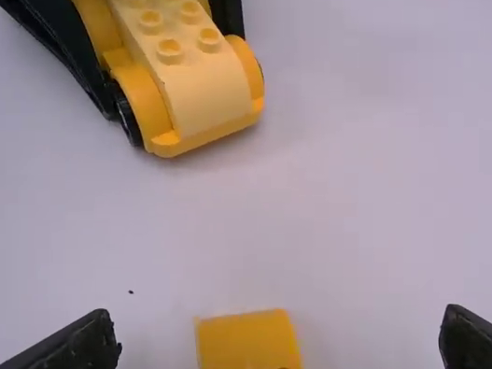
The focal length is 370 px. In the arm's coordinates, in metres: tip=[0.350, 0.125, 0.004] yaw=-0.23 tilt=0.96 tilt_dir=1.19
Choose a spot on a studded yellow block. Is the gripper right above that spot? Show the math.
Studded yellow block: at (248, 352)
Where the gripper would land: (263, 338)
Error right in the picture: about -0.005 m
Error up in the picture: about -0.004 m
Picture right, in the arm's axes = (cos(yaw), sin(yaw)) = (cos(-0.23), sin(-0.23)) = (0.974, -0.228)
Picture up, in the arm's axes = (-sin(yaw), cos(yaw)) = (0.228, 0.974)
Move = error right * picture right + error up * picture up = -0.005 * (0.974, -0.228) + (-0.004) * (0.228, 0.974) = (-0.006, -0.003) m
Goal = tip + move = (0.350, 0.125) + (-0.006, -0.003) = (0.344, 0.122) m
Distance to move = sqrt((-0.006)^2 + (-0.003)^2) = 0.007 m
Lined up (within 0.02 m)? 0.007 < 0.02, so yes
